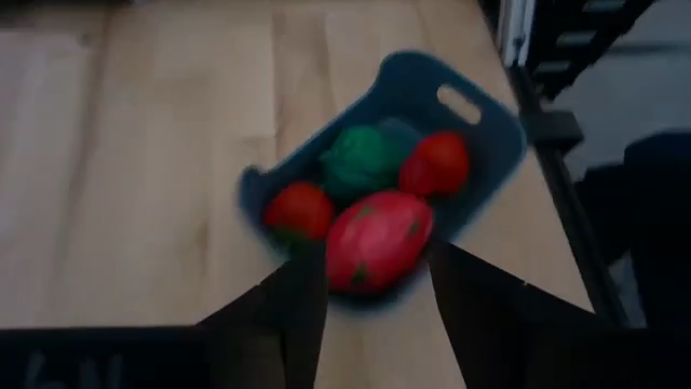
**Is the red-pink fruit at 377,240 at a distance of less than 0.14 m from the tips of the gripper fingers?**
yep

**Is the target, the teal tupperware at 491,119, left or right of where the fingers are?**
right

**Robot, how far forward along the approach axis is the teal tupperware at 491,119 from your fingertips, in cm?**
11.3

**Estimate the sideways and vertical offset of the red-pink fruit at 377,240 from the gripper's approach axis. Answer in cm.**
right: 0.4 / down: 2.4

